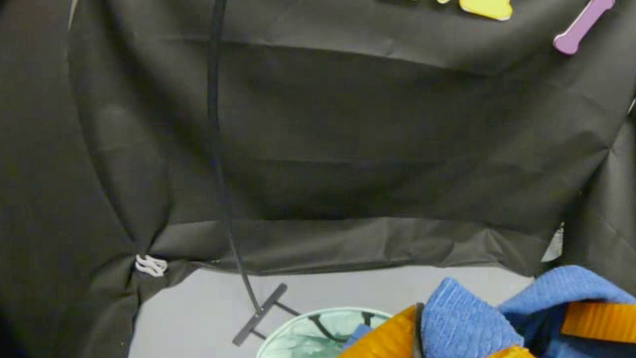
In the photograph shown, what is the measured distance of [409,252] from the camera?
117.8 cm

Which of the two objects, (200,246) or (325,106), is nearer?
(325,106)

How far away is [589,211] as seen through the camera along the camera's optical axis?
798 mm

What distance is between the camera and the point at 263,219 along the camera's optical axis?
100.1cm

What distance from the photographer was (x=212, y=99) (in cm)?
43.4

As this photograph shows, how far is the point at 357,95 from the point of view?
693 millimetres

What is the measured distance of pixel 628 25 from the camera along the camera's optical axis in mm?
468

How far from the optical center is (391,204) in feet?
3.244

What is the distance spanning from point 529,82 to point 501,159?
0.286 m

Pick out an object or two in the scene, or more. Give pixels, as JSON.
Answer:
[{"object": "green round hamper", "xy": [300, 343]}]

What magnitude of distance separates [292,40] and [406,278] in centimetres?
106.2

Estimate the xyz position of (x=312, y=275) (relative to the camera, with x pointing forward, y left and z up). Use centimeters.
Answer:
(123.8, 4.5, -43.3)

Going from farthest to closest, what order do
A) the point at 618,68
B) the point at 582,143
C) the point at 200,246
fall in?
the point at 200,246, the point at 582,143, the point at 618,68

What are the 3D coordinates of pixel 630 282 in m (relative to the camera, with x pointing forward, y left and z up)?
(0.629, -1.008, -0.440)

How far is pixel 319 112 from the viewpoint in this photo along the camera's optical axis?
72.3 cm

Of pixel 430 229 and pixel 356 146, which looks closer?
pixel 356 146

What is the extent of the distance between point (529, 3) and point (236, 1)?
65.4 centimetres

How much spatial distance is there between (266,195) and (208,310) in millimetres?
571
